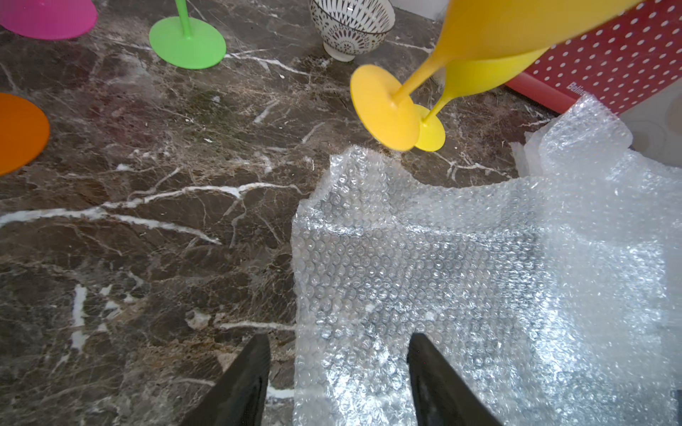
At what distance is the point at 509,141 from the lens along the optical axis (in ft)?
1.252

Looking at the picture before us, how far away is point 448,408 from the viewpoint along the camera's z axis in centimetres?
6.4

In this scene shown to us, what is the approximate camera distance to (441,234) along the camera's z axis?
0.270 metres

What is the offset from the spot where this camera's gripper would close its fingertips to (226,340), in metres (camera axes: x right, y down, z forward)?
(-0.082, 0.038, 0.081)

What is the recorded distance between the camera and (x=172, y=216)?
0.196m

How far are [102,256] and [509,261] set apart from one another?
0.395 metres

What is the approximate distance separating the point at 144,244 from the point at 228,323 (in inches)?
3.40

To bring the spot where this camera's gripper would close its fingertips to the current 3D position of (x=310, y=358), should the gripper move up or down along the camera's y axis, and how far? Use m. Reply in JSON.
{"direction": "down", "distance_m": 0.057}

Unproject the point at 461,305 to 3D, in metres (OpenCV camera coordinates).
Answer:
(0.128, 0.089, 0.246)

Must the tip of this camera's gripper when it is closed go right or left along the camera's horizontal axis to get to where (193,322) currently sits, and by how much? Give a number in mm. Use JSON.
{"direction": "left", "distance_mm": 105}

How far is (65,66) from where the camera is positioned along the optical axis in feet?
0.705

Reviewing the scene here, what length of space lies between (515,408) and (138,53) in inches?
19.31

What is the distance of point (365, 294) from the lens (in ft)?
0.720

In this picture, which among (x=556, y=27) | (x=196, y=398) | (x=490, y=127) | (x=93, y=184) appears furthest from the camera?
(x=490, y=127)

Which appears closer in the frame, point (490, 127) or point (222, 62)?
point (222, 62)

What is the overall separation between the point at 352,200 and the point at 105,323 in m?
0.199

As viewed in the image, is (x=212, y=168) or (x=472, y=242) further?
(x=472, y=242)

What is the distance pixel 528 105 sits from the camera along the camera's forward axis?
1.453 feet

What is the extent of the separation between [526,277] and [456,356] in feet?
0.465

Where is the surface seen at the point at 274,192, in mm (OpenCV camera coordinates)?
(-61, -18, 230)

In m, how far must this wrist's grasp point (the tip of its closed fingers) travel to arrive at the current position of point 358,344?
0.121

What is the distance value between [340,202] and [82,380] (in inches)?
8.07

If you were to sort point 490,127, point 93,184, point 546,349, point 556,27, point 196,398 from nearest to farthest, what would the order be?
1. point 556,27
2. point 196,398
3. point 93,184
4. point 546,349
5. point 490,127

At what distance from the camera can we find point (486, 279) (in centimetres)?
26.6

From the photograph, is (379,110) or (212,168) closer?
(379,110)

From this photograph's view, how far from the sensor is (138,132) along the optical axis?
0.212 metres

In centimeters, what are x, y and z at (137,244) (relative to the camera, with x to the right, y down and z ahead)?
(-15.3, 2.3, 18.2)
